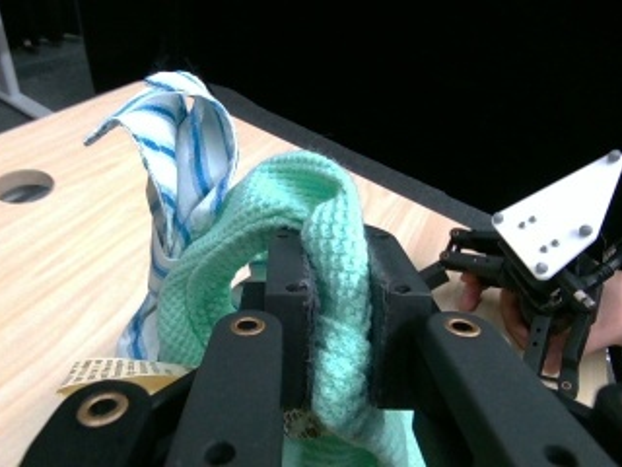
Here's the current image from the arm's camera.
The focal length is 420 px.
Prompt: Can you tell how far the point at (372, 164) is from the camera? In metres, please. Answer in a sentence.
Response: The distance between the lens and the point at (372, 164) is 1.453 metres.

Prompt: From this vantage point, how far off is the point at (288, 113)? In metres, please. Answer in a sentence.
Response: The distance between the lens and the point at (288, 113) is 1.473 metres.

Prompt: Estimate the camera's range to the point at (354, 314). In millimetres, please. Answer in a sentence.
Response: The z-distance from the camera to the point at (354, 314) is 85 millimetres.

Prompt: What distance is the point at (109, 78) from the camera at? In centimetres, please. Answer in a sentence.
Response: Along the camera's viewing axis, the point at (109, 78) is 143.3 centimetres out.

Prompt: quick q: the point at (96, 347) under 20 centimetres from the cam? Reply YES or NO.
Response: NO

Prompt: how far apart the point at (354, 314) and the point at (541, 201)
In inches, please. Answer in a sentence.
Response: As the crow flies, the point at (354, 314) to the point at (541, 201) is 9.3 inches.

